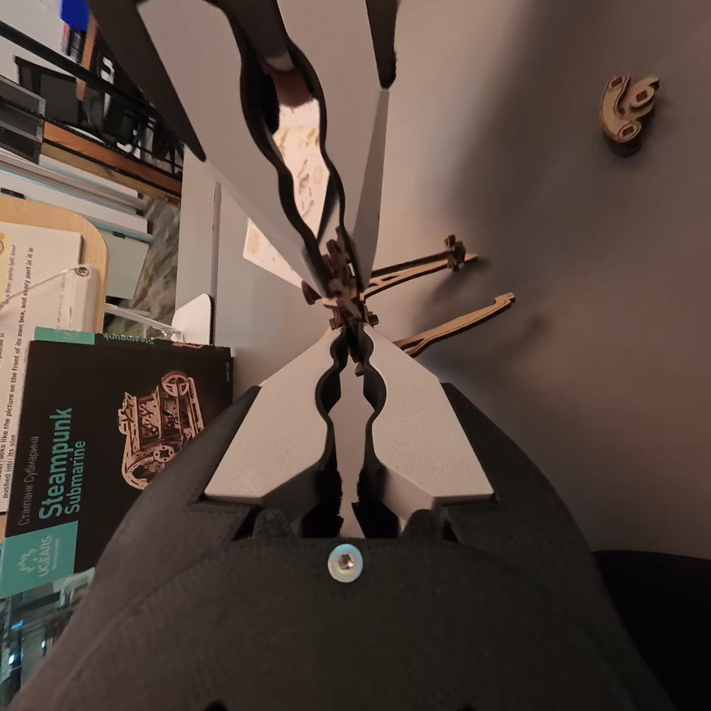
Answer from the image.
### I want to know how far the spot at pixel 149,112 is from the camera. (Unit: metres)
Approximately 1.510 m.

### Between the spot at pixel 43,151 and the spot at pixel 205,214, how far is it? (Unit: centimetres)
Close to 262.0 cm.

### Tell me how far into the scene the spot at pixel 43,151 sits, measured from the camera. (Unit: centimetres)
About 197.7 cm from the camera.

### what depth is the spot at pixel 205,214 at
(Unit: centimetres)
The camera is 47.5 cm from the spot at pixel 205,214.

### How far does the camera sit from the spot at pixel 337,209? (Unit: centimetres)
Roughly 26.0 cm.

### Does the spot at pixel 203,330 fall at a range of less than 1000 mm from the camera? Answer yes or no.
yes

